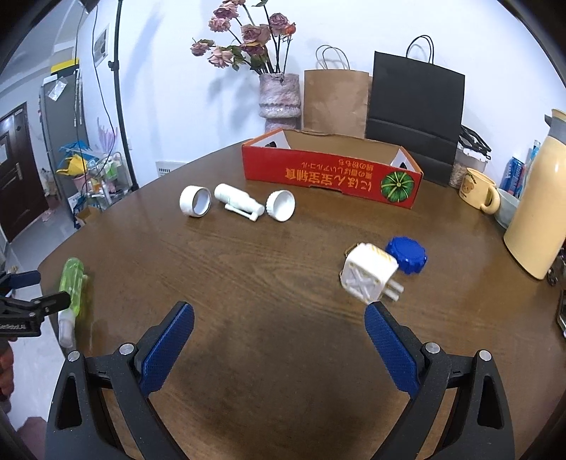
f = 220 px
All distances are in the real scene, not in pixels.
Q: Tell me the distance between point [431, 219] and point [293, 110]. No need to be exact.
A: 48 cm
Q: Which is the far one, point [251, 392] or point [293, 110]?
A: point [293, 110]
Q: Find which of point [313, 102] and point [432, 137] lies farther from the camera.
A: point [313, 102]
